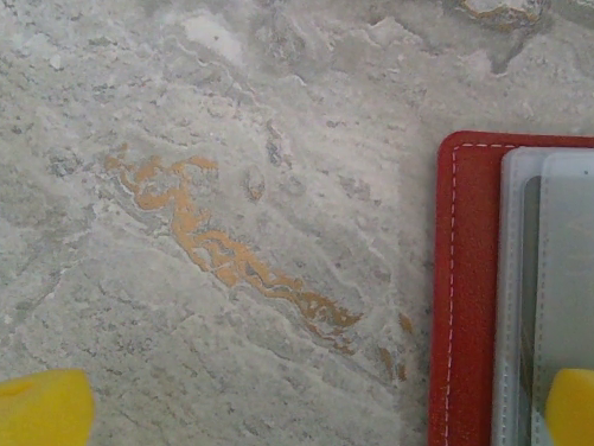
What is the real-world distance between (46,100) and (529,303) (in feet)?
0.404

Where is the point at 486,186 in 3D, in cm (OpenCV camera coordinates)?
(4.2, -0.8, 10.2)

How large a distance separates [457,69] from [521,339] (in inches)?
2.47

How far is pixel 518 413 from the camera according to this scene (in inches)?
3.91

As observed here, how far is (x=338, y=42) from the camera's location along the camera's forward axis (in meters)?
0.111

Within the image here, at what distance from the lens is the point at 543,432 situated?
0.099 metres

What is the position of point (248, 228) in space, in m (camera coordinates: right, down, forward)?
(-0.011, 0.001, 0.110)

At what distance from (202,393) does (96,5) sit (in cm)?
9.9

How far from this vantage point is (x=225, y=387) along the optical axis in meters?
0.108

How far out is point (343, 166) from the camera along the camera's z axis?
109mm

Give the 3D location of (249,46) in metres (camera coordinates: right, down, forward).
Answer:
(-0.011, -0.043, 0.113)

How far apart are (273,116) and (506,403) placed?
84 millimetres

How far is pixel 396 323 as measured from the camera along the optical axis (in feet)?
0.345

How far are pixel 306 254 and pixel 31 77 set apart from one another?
0.270ft

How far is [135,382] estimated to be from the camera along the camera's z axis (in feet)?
0.362

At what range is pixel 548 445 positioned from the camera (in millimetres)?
99

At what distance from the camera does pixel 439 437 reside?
10.2 cm
